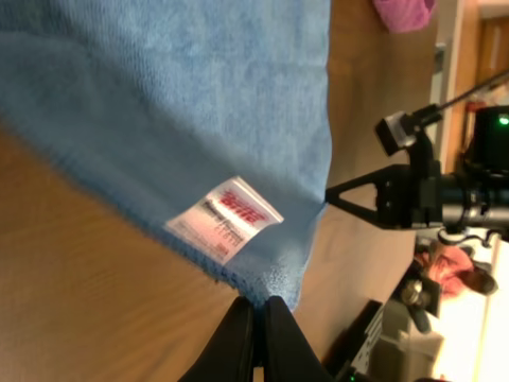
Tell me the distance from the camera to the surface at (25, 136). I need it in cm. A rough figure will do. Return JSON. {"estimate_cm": 14}
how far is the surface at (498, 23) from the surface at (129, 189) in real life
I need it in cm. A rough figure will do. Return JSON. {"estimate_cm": 181}
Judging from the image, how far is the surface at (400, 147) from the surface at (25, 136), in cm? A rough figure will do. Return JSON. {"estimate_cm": 34}
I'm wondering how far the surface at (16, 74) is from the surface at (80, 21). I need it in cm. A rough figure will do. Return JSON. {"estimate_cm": 4}
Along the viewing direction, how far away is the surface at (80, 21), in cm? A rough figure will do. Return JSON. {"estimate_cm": 15}
